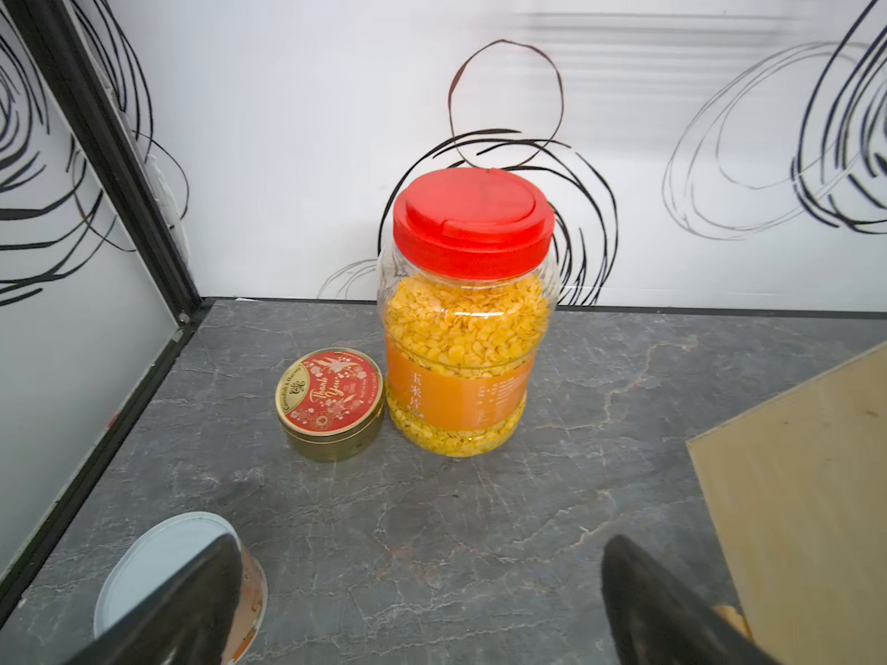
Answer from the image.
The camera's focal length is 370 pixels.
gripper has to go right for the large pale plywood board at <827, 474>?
Yes.
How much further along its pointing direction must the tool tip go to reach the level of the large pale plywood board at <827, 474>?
9 centimetres.
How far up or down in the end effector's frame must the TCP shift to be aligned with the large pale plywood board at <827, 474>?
Down 7 centimetres.
